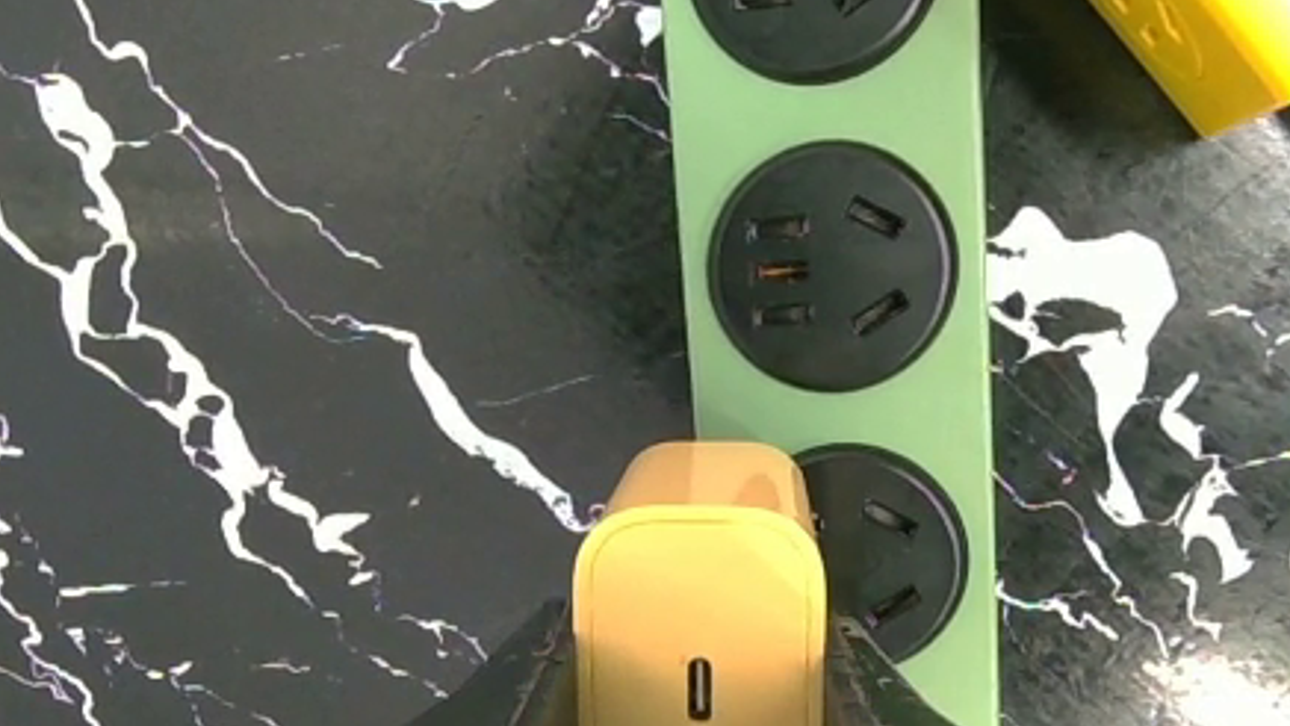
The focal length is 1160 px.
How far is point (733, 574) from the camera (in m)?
0.125
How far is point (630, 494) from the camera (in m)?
0.134
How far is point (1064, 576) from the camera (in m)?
0.203
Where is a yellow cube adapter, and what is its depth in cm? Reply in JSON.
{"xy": [698, 571], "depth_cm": 12.5}
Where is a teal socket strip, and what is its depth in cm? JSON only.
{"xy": [913, 107], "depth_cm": 16.3}
